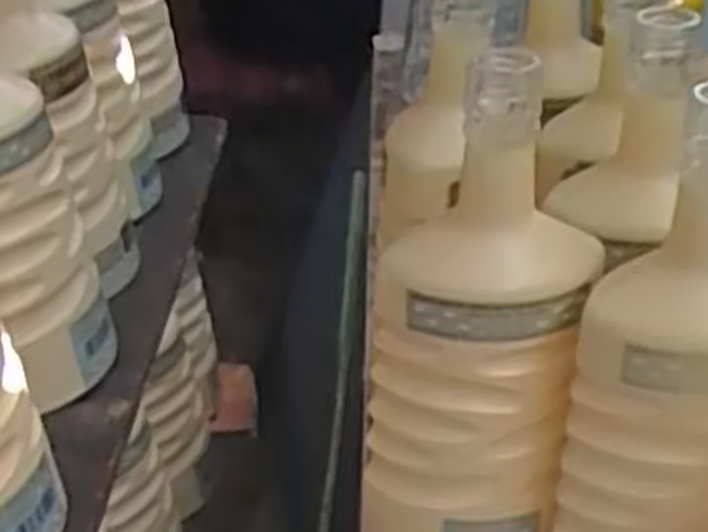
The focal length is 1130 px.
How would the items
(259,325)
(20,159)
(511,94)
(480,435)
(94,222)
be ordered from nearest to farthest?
(511,94)
(480,435)
(20,159)
(94,222)
(259,325)

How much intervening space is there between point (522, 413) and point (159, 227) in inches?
15.67

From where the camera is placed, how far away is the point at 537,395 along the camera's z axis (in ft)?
1.587

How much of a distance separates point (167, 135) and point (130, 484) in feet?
0.825

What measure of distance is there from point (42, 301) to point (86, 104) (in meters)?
0.127

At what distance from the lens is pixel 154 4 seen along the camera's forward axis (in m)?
0.790

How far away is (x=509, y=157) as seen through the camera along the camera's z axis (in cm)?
44.8

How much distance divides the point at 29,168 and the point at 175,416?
0.353m

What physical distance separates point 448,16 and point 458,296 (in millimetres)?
154

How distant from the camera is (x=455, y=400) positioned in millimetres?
479

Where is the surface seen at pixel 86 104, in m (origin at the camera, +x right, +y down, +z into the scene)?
(-0.154, -0.092, 0.665)

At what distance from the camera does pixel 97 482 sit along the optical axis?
23.11 inches

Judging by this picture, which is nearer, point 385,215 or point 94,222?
point 385,215

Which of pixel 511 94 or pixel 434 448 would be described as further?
pixel 434 448

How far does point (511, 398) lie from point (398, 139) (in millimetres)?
146

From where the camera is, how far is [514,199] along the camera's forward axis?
0.458 metres

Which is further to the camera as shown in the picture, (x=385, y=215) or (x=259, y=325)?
(x=259, y=325)

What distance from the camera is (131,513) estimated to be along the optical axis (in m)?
0.767

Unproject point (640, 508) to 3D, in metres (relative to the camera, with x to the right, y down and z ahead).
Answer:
(0.121, 0.102, 0.465)

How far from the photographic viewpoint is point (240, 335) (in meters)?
1.549

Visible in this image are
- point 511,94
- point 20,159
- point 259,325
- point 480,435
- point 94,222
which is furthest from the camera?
point 259,325

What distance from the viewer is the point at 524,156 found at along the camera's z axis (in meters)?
0.448

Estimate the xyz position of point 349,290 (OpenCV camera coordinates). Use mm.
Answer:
(-2, 16, 734)
